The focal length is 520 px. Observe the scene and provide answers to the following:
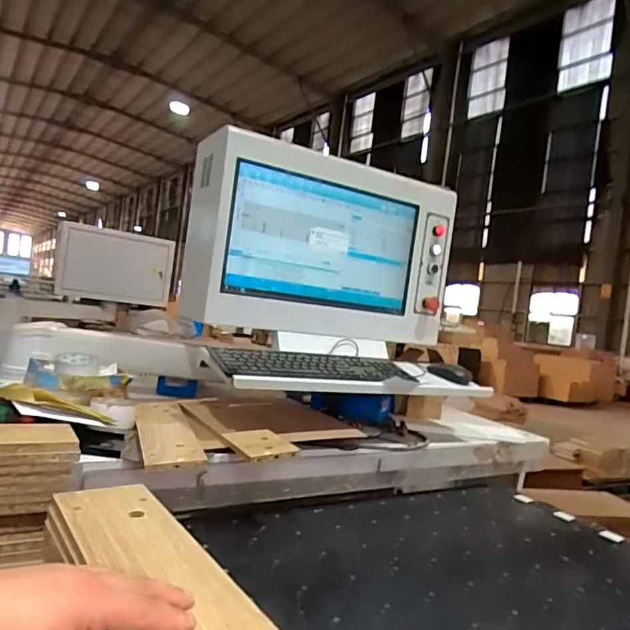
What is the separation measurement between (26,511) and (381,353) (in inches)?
33.84

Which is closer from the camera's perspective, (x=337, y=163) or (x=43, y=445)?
(x=43, y=445)

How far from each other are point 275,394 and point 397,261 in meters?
0.418

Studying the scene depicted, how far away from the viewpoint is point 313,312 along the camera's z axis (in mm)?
1167

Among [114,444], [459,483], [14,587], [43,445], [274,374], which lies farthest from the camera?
[459,483]

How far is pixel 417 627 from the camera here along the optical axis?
0.653 m

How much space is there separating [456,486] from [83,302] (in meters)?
2.183

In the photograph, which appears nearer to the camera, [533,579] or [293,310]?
[533,579]

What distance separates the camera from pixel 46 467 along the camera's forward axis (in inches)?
24.52

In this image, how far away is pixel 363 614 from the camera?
0.665 meters

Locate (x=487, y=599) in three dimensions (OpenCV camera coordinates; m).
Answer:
(0.244, 0.403, 0.743)

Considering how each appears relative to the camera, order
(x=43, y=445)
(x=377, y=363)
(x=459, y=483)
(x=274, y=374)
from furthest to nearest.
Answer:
(x=459, y=483), (x=377, y=363), (x=274, y=374), (x=43, y=445)

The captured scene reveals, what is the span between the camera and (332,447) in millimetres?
1011

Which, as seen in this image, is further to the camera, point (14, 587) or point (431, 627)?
point (431, 627)

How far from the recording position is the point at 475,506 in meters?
1.097

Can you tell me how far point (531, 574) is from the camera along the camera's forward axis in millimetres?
834

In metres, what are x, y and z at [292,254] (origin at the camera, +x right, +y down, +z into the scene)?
(-0.047, -0.127, 1.102)

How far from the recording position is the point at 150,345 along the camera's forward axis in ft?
3.895

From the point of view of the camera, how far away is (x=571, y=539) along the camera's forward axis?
998 mm

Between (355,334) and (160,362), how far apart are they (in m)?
0.451

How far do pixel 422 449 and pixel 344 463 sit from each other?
193 mm

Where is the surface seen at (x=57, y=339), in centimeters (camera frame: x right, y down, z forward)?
(-58.3, 5.5, 118.8)

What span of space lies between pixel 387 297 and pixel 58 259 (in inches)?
81.29
